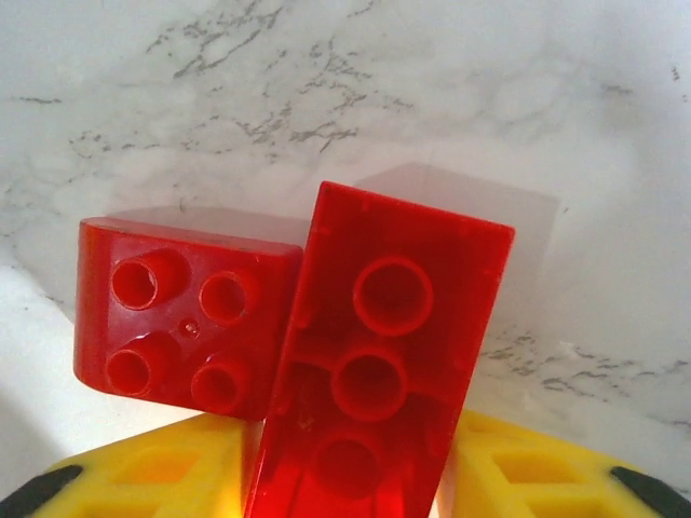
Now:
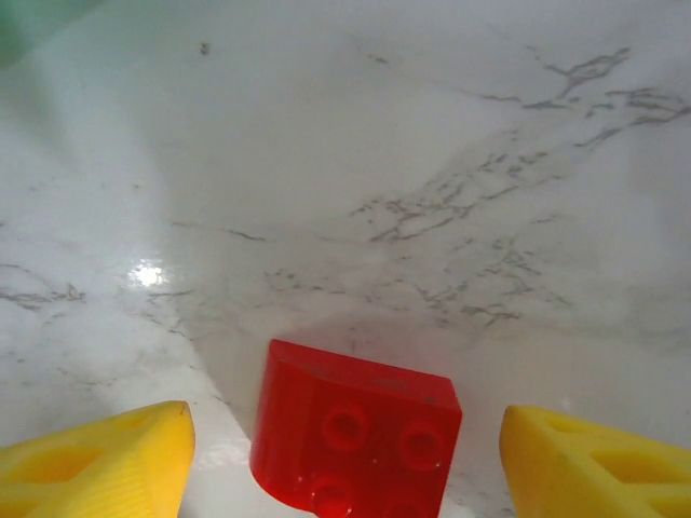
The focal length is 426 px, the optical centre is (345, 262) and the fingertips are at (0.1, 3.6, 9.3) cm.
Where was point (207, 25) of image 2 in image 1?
out of view
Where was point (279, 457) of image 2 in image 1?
[84, 334]
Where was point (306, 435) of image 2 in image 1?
[105, 299]
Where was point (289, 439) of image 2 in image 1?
[93, 311]
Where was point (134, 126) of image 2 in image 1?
out of view
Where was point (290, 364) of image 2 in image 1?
[88, 222]
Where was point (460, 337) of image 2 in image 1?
[295, 170]
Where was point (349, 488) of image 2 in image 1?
[153, 355]
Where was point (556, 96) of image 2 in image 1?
out of view
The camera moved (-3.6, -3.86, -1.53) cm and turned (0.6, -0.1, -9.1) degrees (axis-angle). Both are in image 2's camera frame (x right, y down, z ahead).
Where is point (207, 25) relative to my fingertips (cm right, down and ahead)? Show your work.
Match in image 1: out of view, so can't triangulate
Estimated depth: about 10.6 cm
Right of the camera = (x - centre x) * depth / focal length = (207 - 345) * 10.6 / 426 = -3.4 cm
Down from the camera = (y - centre y) * depth / focal length = (25 - 262) * 10.6 / 426 = -5.9 cm
Offset = (right, down, depth) - fingertips = (-3.4, -5.9, 10.6) - (0.1, 3.6, 9.3) = (-3.5, -9.5, 1.3) cm
If I closed now, would that point be between the fingertips? no
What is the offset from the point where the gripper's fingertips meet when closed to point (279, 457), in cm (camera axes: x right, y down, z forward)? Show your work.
Match in image 1: (84, 334)
Lens distortion: small
Without the rotation = (84, 334) rotated by (-0.6, 0.1, 9.1) degrees = (76, 296)
Parallax in x = 76 - 279 = -203 px
Pixels from centre = 76 - 345 = -269 px
Depth = (focal length * move right - pixels from centre * move ahead) / parallax = (426 * (-3.6) - (-269) * (-1.53)) / (-203) = (-1533.6 - 411.57) / (-203) = -1945.17 / (-203) = 9.6 cm
Right of the camera = (x - centre x) * depth / focal length = (279 - 345) * 9.6 / 426 = -1.5 cm
Down from the camera = (y - centre y) * depth / focal length = (457 - 262) * 9.6 / 426 = 4.4 cm
Offset = (right, down, depth) - fingertips = (-1.5, 4.4, 9.6) - (0.1, 3.6, 9.3) = (-1.6, 0.8, 0.3) cm
If I closed now, would that point be between the fingertips? yes
